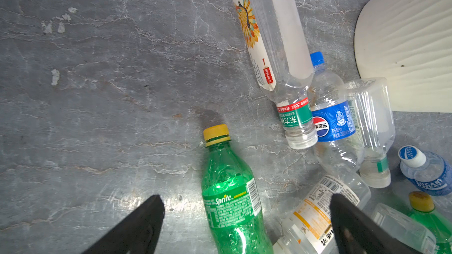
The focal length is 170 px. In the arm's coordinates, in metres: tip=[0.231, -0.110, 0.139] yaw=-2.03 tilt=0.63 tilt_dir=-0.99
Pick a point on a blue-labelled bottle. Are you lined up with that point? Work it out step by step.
Blue-labelled bottle: at (339, 147)
Going straight down, the gripper lands at: (210, 165)
Gap right in the image ≈ 0.162 m
Gap up in the image ≈ 0.012 m
Image right, in the arm's axes = (cos(yaw), sin(yaw)) = (cos(-2.03), sin(-2.03)) = (-0.443, -0.896)
Image up, in the arm's axes = (-sin(yaw), cos(yaw)) = (0.896, -0.443)
Move = gap right × image right + gap up × image up = 0.162 × (-0.443, -0.896) + 0.012 × (0.896, -0.443) = (-0.061, -0.150) m
Goal = tip + move = (0.231, -0.110) + (-0.061, -0.150) = (0.170, -0.260) m
Distance to move = √((-0.061)² + (-0.150)²) = 0.162 m
Lined up (within 0.02 m)? 0.162 ≥ 0.02, so no
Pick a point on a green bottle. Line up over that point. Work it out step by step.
Green bottle: at (229, 187)
Going straight down, the gripper lands at: (210, 165)
Gap right in the image ≈ 0.015 m
Gap up in the image ≈ -0.017 m
Image right, in the arm's axes = (cos(yaw), sin(yaw)) = (cos(-2.03), sin(-2.03)) = (-0.443, -0.896)
Image up, in the arm's axes = (-sin(yaw), cos(yaw)) = (0.896, -0.443)
Move = gap right × image right + gap up × image up = 0.015 × (-0.443, -0.896) + (-0.017) × (0.896, -0.443) = (-0.022, -0.006) m
Goal = tip + move = (0.231, -0.110) + (-0.022, -0.006) = (0.209, -0.116) m
Distance to move = √((-0.022)² + (-0.006)²) = 0.023 m
Lined up before moving (within 0.02 m)? 0.023 ≥ 0.02, so no
